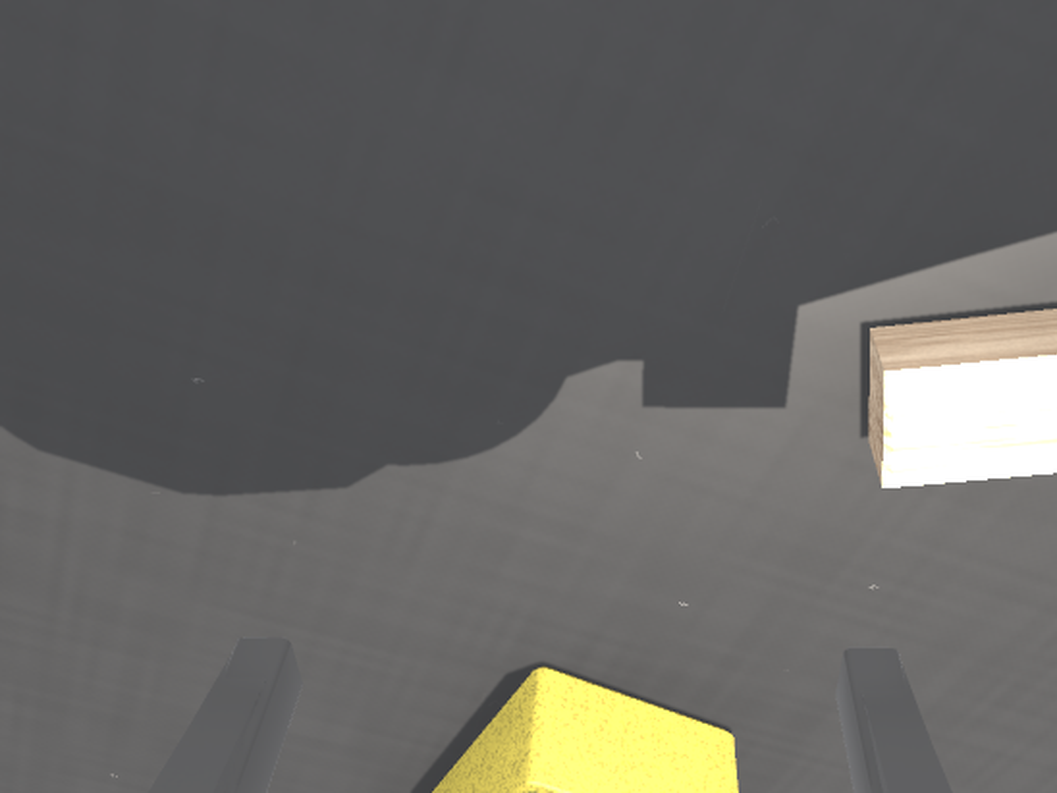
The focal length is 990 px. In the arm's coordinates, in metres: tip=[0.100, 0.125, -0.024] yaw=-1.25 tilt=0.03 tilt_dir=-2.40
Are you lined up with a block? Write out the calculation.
Block: pixel (982, 396)
Spot straight below the gripper: (587, 350)
Offset right in the picture ~ 0.075 m
Offset up in the picture ~ 0.003 m
Picture right, in the arm's axes = (cos(yaw), sin(yaw)) = (cos(-1.25), sin(-1.25)) = (0.315, -0.949)
Picture up, in the arm's axes = (-sin(yaw), cos(yaw)) = (0.949, 0.315)
Move = offset right * picture right + offset up * picture up = 0.075 * (0.315, -0.949) + 0.003 * (0.949, 0.315) = (0.026, -0.070) m
Goal = tip + move = (0.100, 0.125) + (0.026, -0.070) = (0.126, 0.055) m
Distance to move = sqrt(0.026**2 + (-0.070)**2) = 0.075 m
Lined up (within 0.02 m)? 0.075 >= 0.02, so no
